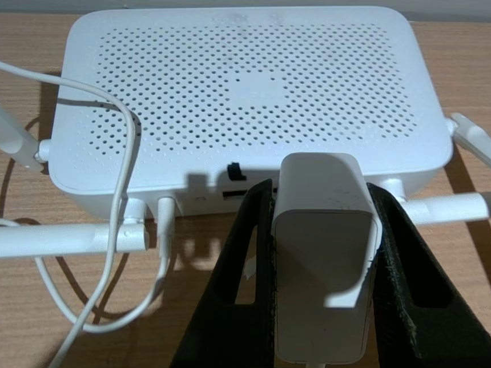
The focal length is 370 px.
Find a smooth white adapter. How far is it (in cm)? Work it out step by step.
Position in the image: (325, 226)
Opposite edges: (274, 258), (373, 258)
Span in the image = 373 - 274 = 99 px
Real span ~ 2.5 cm
Distance = focal length * real span / span in the image = 370 * 2.5 / 99 = 9.3 cm
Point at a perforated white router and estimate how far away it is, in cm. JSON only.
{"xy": [252, 84], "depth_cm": 17.9}
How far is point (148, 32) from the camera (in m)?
0.193
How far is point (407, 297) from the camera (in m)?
0.077
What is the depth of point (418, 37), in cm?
26.1
